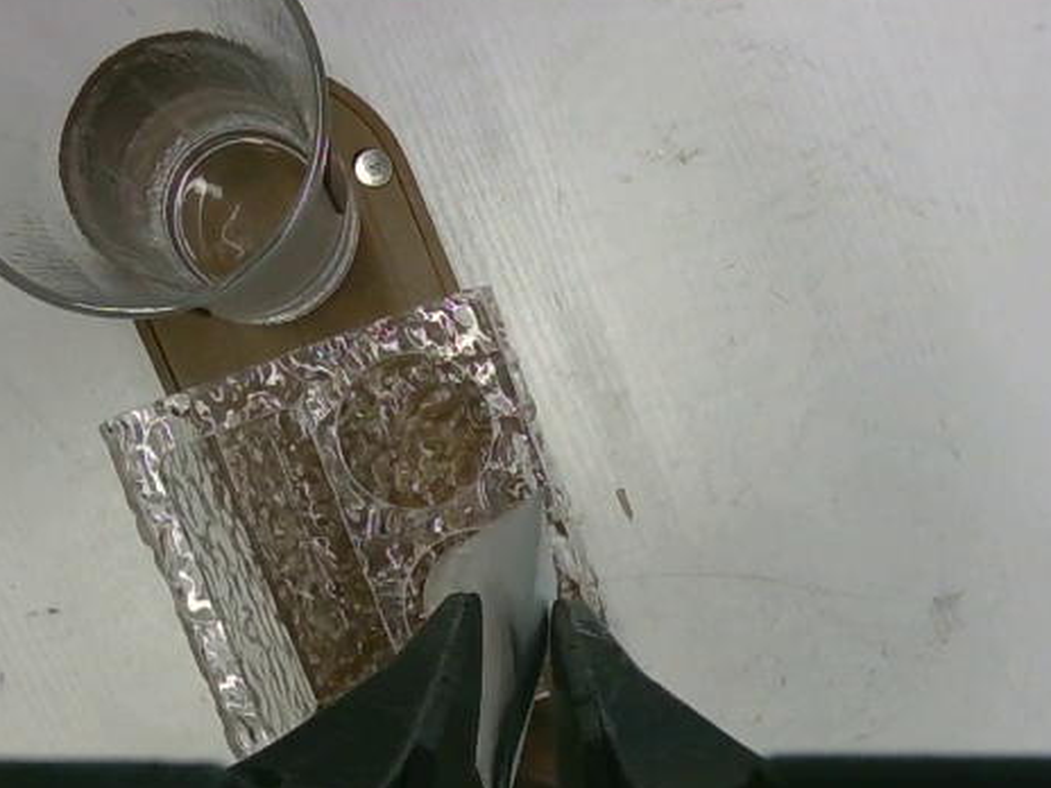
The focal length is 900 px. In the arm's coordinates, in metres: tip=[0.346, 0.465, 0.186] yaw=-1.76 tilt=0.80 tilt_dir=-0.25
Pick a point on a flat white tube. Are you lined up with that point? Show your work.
Flat white tube: pixel (501, 623)
Spot straight below the gripper: (512, 618)
Offset right in the picture: about -0.003 m
Offset up in the picture: about 0.003 m
Picture right, in the arm's axes = (cos(yaw), sin(yaw)) = (cos(-1.76), sin(-1.76)) = (-0.188, -0.982)
Picture up, in the arm's axes = (-sin(yaw), cos(yaw)) = (0.982, -0.188)
Move = offset right * picture right + offset up * picture up = -0.003 * (-0.188, -0.982) + 0.003 * (0.982, -0.188) = (0.004, 0.002) m
Target = tip + move = (0.346, 0.465) + (0.004, 0.002) = (0.350, 0.467) m
Distance to move = sqrt(0.004^2 + 0.002^2) = 0.004 m
Lined up (within 0.02 m)? 0.004 < 0.02, so yes
